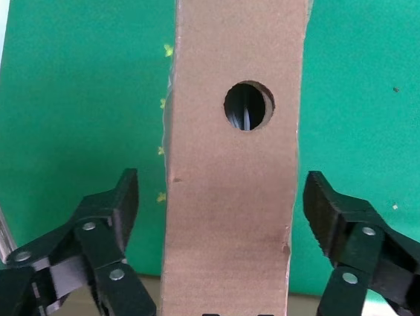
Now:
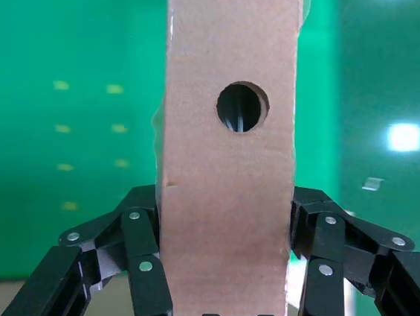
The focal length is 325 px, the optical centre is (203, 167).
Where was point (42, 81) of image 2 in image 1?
[149, 43]
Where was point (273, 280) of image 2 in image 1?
moved
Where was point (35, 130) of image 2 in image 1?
[134, 101]
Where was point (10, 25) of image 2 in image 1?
out of view
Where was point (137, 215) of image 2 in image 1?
on the gripper
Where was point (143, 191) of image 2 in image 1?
on the gripper
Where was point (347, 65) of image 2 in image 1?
out of view
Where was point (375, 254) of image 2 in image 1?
on the gripper
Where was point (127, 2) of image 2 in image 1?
out of view
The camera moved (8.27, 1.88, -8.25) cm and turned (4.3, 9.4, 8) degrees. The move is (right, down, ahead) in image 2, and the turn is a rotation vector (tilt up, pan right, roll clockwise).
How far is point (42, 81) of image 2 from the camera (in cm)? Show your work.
Match in image 1: (149, 43)
Lens distortion: small
With the camera's turn undone = (149, 43) rotated by (-4.3, -9.4, -8) degrees = (79, 78)
Disparity in x = 79 - 42 = 37 px
Pixels from centre = 79 - 203 = -124 px
Depth = (focal length * move right - pixels from centre * move ahead) / disparity = (325 * 8.27 - (-124) * (-8.25)) / 37 = (2687.75 - 1023) / 37 = 1664.75 / 37 = 45.0 cm
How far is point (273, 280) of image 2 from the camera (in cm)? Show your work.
Match in image 1: it moved, so can't triangulate
Depth by eye: about 12.5 cm
